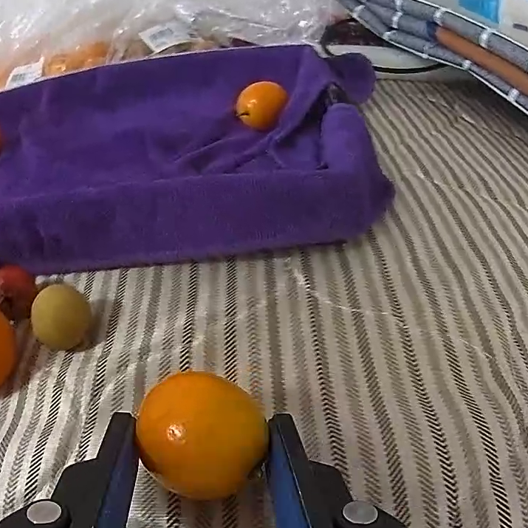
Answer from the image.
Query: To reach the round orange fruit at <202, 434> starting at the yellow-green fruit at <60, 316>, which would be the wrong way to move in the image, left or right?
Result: Left.
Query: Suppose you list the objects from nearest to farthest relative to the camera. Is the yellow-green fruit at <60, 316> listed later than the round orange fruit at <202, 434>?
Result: Yes.
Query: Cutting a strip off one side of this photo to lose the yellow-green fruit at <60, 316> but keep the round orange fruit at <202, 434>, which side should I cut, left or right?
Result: Left.
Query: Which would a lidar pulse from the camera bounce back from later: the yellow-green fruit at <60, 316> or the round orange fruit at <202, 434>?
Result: The yellow-green fruit.
